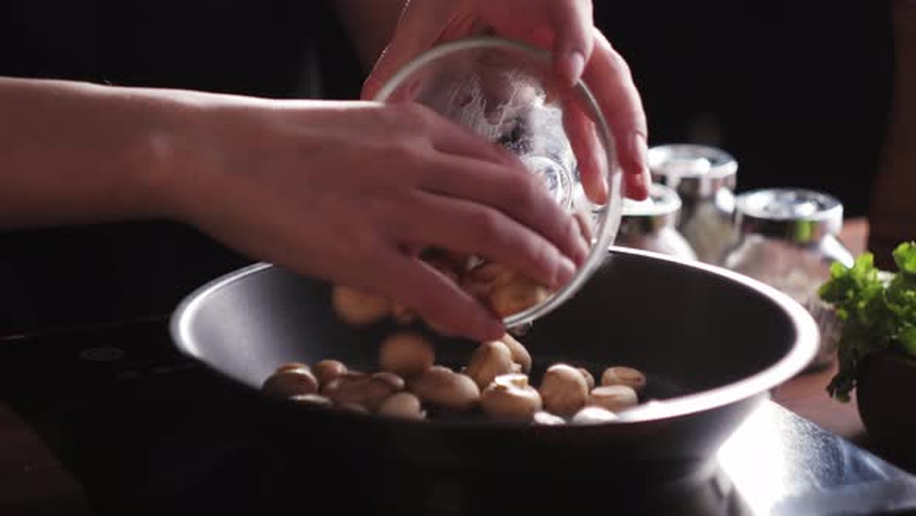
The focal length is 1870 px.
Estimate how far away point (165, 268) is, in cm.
109.6
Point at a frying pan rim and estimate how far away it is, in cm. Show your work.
Position in the image: (635, 414)
Edge pixels: (174, 344), (808, 362)
Size in pixels = √((808 − 174)² + (362 − 344)²) = 634 px
Real size ≈ 23.8 cm
Depth = focal length × real size ÷ size in pixels = 1870 × 23.8 ÷ 634 = 70.2 cm
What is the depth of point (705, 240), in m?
1.18
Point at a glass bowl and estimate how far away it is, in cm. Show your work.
Position in the image: (527, 129)
Edge pixels: (449, 42), (614, 238)
Size in pixels = √((614 − 449)² + (238 − 42)²) = 256 px
Real size ≈ 10.6 cm
Depth = focal length × real size ÷ size in pixels = 1870 × 10.6 ÷ 256 = 77.4 cm
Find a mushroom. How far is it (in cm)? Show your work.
Position in the image: (359, 390)
Edge pixels: (322, 389), (396, 390)
Size in pixels = √((396 − 322)² + (390 − 389)²) = 74 px
Real size ≈ 3.0 cm
Depth = focal length × real size ÷ size in pixels = 1870 × 3.0 ÷ 74 = 75.8 cm
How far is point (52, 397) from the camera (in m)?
0.78
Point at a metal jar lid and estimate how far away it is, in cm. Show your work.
Position in the image: (789, 213)
Edge pixels: (736, 210), (842, 218)
Size in pixels = √((842 − 736)² + (218 − 210)²) = 106 px
Real size ≈ 5.7 cm
Depth = focal length × real size ÷ size in pixels = 1870 × 5.7 ÷ 106 = 100.6 cm
